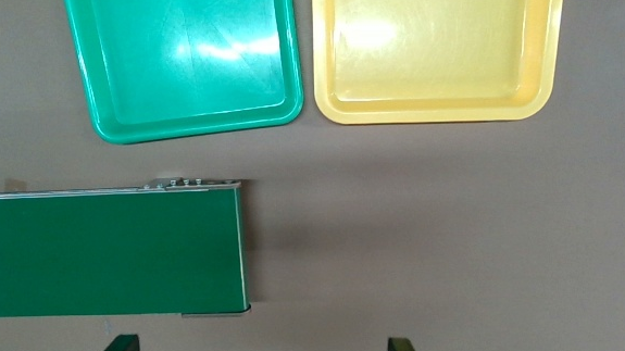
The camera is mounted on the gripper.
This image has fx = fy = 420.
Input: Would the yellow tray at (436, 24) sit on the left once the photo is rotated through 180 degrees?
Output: yes
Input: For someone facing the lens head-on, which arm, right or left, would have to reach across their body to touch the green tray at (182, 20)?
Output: left
